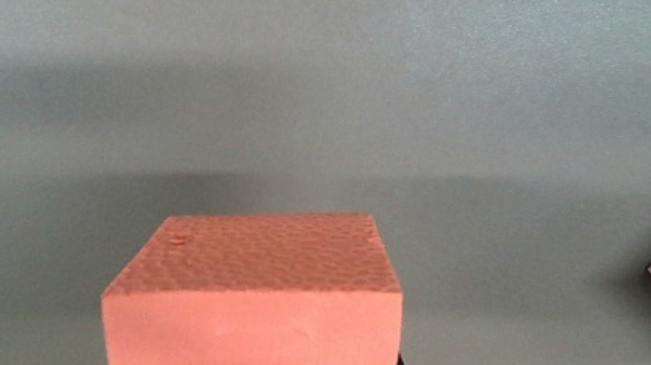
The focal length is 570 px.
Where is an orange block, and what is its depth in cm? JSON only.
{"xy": [255, 324], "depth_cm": 10.8}
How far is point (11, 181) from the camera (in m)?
0.269
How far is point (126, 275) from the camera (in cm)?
11.8
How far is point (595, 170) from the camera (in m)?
0.266
